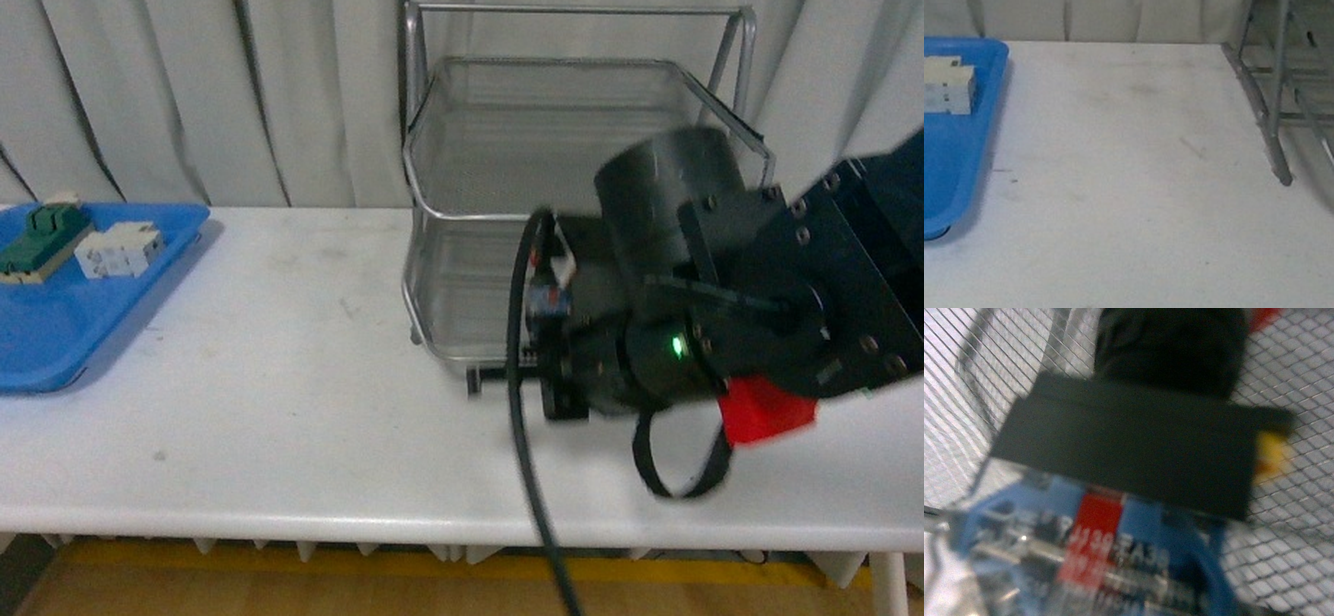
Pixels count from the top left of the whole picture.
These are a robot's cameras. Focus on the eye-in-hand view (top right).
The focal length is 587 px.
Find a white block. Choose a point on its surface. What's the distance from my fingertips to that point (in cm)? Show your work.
Where the fingertips would meet: pixel (1128, 222), depth ≈ 10.2 cm
White block: pixel (939, 90), depth ≈ 59.0 cm
Ahead = object depth - fingertip depth = 59.0 - 10.2 = 48.8 cm
Right of the fingertips ≈ -14.8 cm
Down from the fingertips ≈ -3.1 cm
Straight-line distance = √(ahead² + right² + down²) = √(48.8² + (-14.8)² + (-3.1)²) = 51.1 cm
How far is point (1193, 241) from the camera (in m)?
0.47
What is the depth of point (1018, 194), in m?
0.51
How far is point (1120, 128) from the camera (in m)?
0.60
